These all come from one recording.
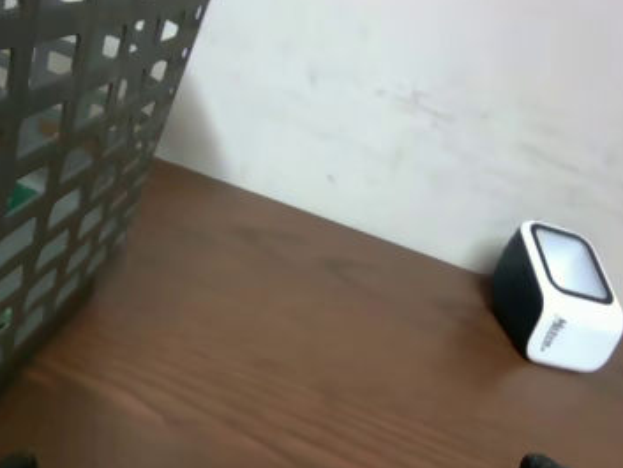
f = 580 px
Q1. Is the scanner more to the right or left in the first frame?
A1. Right

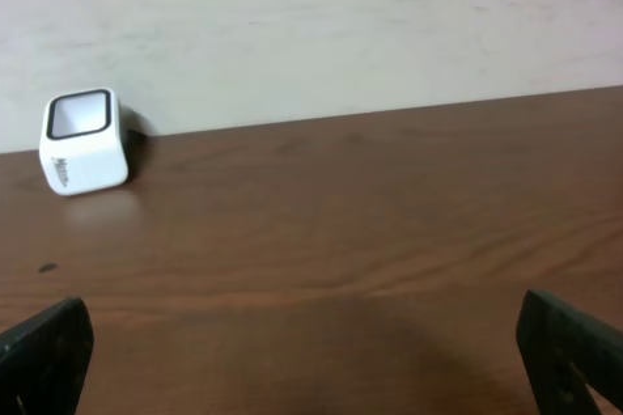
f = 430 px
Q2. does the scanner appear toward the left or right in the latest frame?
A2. Left

